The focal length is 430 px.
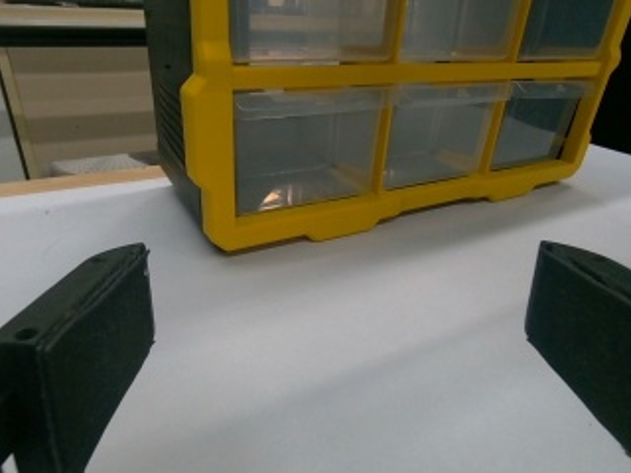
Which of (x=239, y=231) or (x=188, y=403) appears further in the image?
(x=239, y=231)

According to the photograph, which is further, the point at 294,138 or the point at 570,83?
the point at 570,83

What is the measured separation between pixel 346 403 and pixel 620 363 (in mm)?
130

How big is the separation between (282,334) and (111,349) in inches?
5.90

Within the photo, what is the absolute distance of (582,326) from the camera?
0.082 meters

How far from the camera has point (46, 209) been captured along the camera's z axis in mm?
329

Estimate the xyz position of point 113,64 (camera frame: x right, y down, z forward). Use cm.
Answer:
(-59.1, -50.4, 120.6)

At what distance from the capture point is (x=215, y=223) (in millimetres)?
263

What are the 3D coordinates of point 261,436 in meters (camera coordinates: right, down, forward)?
(-0.022, 0.080, 0.169)

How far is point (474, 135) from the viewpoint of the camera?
372 millimetres

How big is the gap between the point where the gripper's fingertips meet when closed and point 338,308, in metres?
0.138

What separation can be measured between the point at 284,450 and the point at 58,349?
0.125 meters

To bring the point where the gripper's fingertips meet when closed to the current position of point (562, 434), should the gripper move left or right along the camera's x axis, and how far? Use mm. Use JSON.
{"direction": "right", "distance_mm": 99}

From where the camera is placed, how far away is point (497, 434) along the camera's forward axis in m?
0.180

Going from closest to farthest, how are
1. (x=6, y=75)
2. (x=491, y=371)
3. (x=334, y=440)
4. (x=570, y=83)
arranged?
1. (x=334, y=440)
2. (x=491, y=371)
3. (x=570, y=83)
4. (x=6, y=75)

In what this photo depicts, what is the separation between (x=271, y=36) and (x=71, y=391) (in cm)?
22.6

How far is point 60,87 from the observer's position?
1.162 m

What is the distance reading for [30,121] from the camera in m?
1.154

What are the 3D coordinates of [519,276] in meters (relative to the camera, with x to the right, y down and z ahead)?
(0.135, 0.027, 0.291)

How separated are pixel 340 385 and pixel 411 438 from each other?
0.037 meters

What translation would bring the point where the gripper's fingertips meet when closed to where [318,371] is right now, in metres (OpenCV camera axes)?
(-0.003, 0.057, 0.089)

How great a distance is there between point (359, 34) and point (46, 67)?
3.923 ft

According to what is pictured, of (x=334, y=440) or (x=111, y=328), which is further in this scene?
(x=334, y=440)

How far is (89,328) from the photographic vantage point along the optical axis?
7.0cm

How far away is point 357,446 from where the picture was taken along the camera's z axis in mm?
169

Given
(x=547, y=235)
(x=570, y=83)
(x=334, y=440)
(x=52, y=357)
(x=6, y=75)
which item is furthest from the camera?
(x=6, y=75)

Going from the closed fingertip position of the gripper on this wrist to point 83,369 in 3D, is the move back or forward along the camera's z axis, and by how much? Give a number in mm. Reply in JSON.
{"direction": "back", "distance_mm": 44}
